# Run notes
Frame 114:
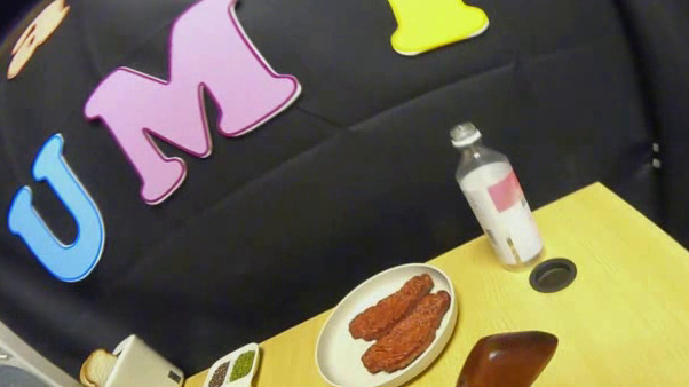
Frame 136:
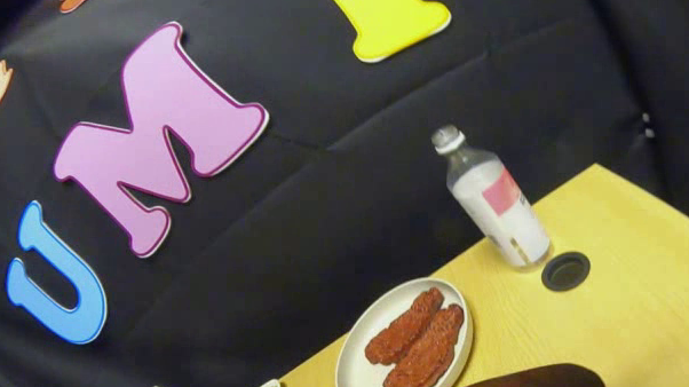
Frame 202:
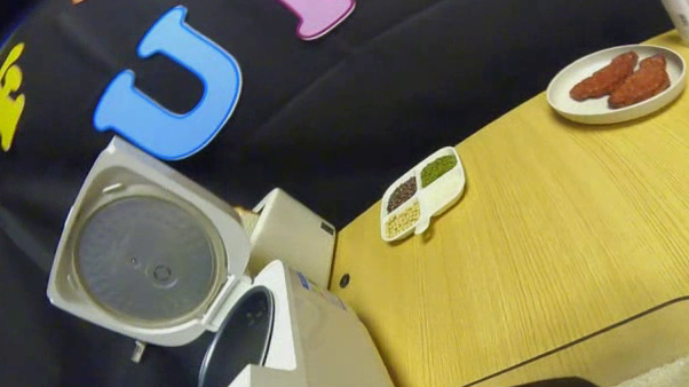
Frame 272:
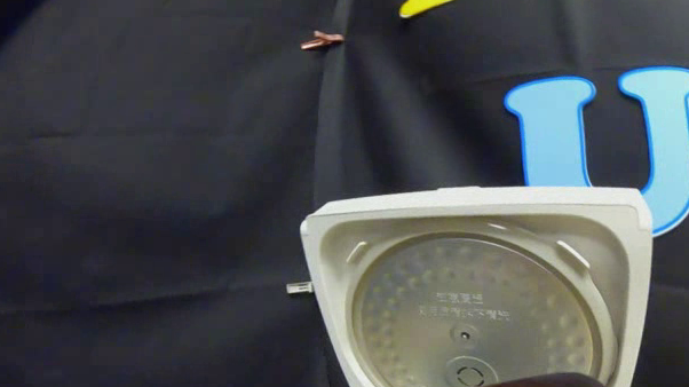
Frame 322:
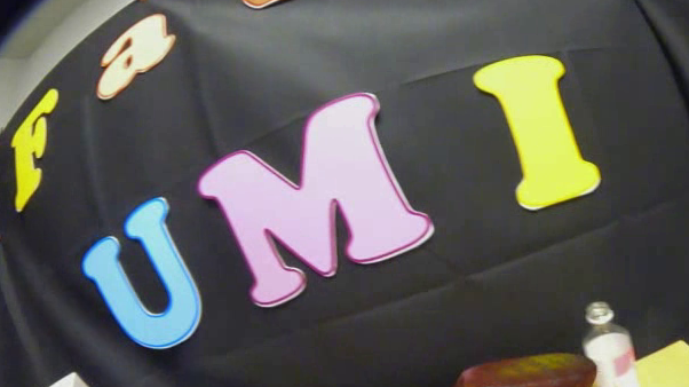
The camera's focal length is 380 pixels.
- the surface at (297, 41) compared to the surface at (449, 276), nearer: The surface at (449, 276).
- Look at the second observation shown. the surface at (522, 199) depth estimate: 36.9 centimeters.
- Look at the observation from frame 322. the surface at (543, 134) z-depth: 61.9 centimeters.
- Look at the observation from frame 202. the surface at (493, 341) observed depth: 28.0 centimeters.
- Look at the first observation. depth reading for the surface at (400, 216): 66.9 centimeters.
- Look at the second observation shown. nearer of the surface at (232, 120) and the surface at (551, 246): The surface at (551, 246).
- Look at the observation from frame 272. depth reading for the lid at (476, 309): 19.9 centimeters.
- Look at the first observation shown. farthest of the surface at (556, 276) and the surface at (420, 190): The surface at (420, 190).
